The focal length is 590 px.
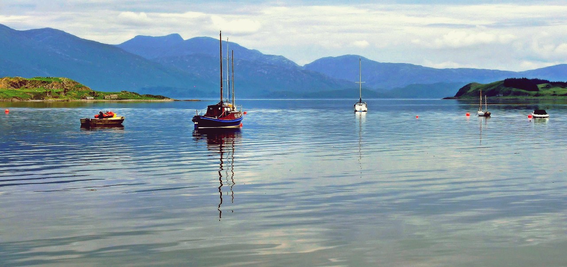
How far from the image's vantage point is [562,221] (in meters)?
23.8

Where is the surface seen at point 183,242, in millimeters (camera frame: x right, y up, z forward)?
(-3479, -3803, 20500)

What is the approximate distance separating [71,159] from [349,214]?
1200 inches

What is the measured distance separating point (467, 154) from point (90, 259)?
1619 inches

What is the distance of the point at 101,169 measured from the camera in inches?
1644

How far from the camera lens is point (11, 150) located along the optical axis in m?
55.9

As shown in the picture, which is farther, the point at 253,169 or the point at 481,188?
the point at 253,169

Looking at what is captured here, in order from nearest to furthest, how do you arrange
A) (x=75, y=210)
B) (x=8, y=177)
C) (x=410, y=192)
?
1. (x=75, y=210)
2. (x=410, y=192)
3. (x=8, y=177)

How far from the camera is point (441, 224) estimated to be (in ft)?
76.2

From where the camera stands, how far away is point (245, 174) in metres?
39.5

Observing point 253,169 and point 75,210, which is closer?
point 75,210

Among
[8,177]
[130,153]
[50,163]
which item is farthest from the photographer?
[130,153]

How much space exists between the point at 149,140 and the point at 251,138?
12854mm

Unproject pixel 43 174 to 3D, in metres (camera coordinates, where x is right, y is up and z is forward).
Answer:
(-15.87, -2.71, 38.88)

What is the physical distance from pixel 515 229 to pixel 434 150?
35.2 metres

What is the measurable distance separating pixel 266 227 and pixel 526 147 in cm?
4503

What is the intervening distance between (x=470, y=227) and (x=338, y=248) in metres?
6.13

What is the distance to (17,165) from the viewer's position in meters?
44.0

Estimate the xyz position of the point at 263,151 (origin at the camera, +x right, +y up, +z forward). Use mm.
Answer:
(-1955, -1740, 57094)

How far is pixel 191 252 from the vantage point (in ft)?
63.3

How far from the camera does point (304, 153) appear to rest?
177ft

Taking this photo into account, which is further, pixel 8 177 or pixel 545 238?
pixel 8 177

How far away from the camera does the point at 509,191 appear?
104 ft
